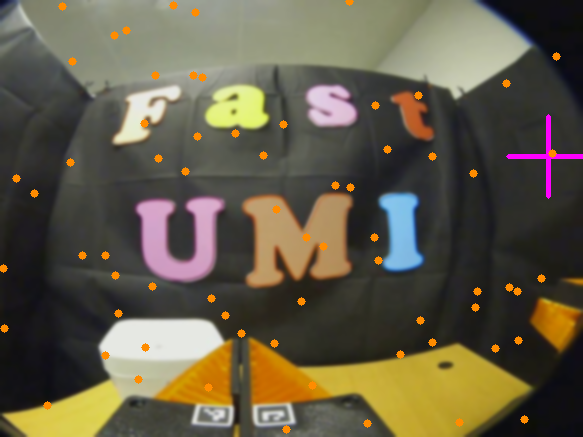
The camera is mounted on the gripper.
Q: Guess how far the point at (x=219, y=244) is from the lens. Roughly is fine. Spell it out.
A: Sixty-eight centimetres.
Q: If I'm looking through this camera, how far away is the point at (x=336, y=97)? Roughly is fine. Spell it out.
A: Seventy-six centimetres.
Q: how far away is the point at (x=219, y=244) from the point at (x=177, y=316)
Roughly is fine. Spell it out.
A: Thirty centimetres.
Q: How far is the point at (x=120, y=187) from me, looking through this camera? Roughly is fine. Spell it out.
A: Sixty-eight centimetres.
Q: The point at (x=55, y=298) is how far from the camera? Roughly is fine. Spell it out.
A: Fifty-three centimetres.
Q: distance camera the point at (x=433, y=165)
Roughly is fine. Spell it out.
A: Seventy-two centimetres.
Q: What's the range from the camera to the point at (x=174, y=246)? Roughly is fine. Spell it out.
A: Sixty-seven centimetres.
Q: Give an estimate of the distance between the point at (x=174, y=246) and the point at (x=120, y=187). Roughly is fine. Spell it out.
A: Thirty-two centimetres.
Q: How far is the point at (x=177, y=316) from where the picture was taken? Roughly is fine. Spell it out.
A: Sixty-four centimetres.
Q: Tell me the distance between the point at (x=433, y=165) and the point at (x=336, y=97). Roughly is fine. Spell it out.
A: Forty-three centimetres.
